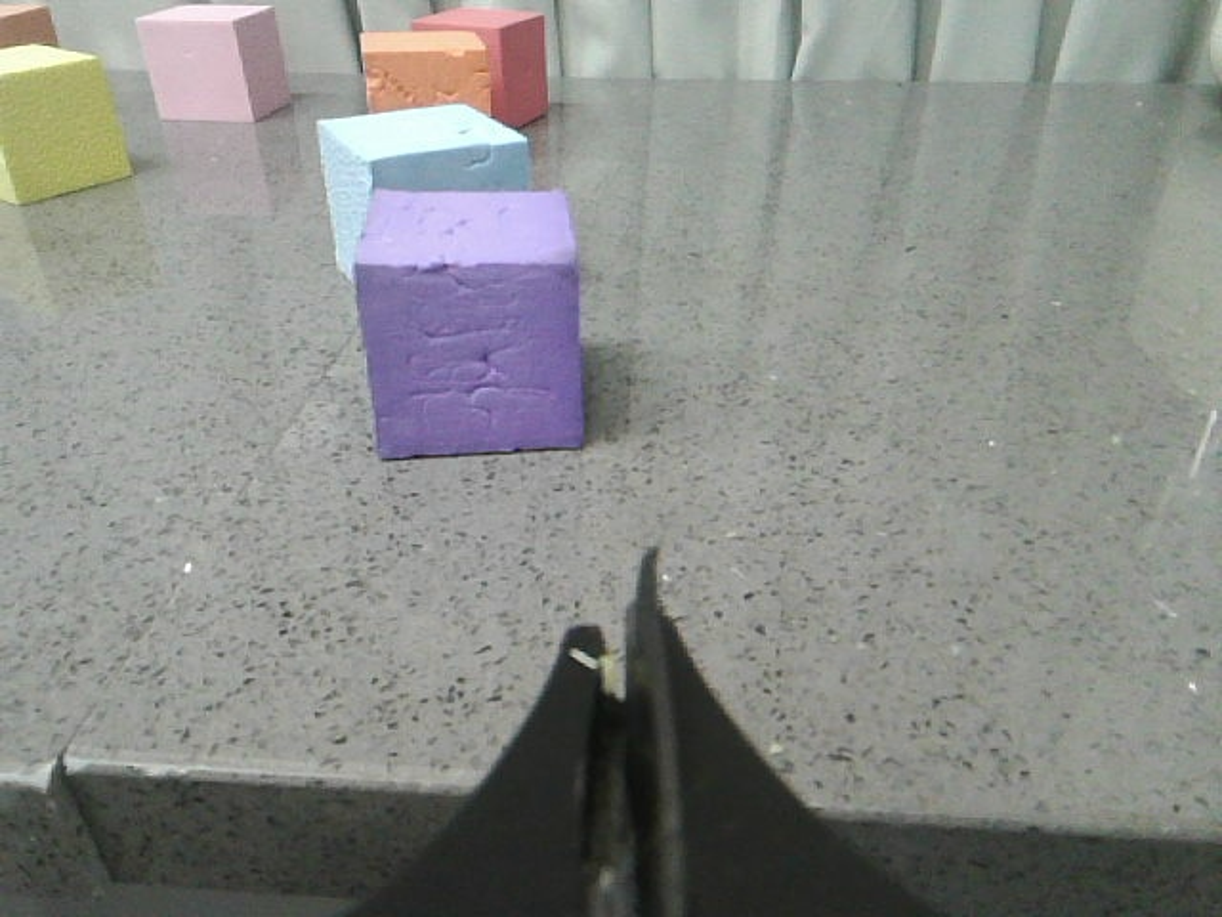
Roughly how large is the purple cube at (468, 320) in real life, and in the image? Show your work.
Physical span ≈ 8.0 cm
Endpoints: (463, 192), (474, 451)
Span in the image = √((474 − 463)² + (451 − 192)²) = 259 px
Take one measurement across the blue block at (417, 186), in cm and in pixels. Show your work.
Physical span ≈ 8.0 cm
Endpoints: (329, 200), (529, 169)
Span in the image = √((529 − 329)² + (200 − 169)²) = 202 px
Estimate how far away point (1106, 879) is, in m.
0.17
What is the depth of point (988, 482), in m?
0.26
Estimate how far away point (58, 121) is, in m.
0.46
